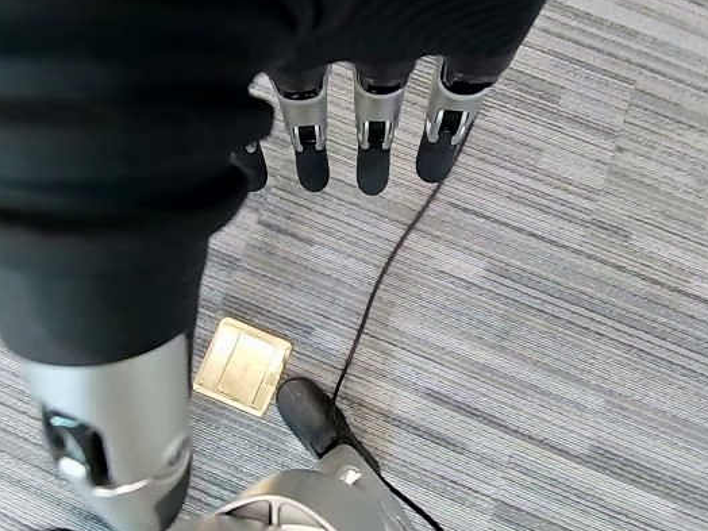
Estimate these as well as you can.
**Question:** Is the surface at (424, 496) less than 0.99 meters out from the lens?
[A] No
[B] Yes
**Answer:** B

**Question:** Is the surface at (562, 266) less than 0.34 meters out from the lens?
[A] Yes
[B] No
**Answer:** B

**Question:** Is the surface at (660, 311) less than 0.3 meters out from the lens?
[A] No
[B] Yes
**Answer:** A

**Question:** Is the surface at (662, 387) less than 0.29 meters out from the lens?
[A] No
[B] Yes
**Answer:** A

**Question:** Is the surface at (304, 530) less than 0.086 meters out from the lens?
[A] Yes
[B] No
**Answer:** B

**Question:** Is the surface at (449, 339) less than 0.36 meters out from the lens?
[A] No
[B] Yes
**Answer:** A

